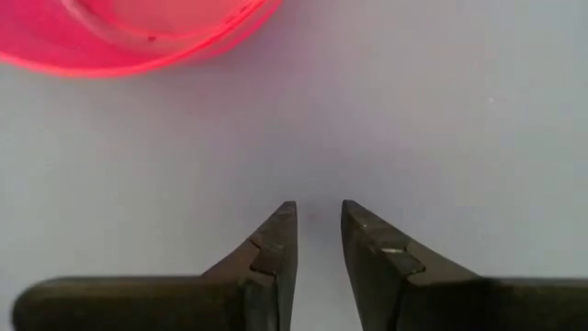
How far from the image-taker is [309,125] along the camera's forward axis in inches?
4.42

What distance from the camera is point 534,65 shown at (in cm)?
10.5

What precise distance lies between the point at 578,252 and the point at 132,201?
6.99 inches

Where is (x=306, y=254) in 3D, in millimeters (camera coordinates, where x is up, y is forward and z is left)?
(-36, 121, -6)

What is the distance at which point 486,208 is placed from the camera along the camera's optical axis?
11.4cm

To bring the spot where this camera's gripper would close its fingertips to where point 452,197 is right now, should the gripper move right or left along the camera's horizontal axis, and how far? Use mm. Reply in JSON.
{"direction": "right", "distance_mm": 51}

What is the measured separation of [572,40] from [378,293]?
0.111m

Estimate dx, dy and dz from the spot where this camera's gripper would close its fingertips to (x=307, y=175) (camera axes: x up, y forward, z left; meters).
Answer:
(0.014, 0.006, 0.005)

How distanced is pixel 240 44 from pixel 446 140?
0.277ft

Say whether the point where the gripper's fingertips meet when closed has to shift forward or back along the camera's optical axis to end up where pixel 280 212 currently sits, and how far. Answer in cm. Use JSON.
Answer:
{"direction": "back", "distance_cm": 1.9}

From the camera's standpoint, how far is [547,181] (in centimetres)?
11.1

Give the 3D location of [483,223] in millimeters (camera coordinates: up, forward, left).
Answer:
(-23, 115, -75)

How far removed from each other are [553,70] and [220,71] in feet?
0.392

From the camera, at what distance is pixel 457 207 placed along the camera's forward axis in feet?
0.376

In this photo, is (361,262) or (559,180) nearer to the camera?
(361,262)

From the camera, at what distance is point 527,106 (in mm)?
107

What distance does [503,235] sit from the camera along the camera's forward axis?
11.6 cm

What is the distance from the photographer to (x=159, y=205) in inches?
4.74

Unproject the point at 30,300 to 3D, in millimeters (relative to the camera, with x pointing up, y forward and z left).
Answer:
(-16, 35, 31)

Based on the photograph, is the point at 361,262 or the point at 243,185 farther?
the point at 243,185

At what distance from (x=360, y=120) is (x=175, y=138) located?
0.071m

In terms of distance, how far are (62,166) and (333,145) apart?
110 mm

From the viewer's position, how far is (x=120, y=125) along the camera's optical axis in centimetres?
11.6

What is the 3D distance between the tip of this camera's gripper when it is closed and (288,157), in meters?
0.025

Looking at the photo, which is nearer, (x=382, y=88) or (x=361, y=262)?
(x=361, y=262)
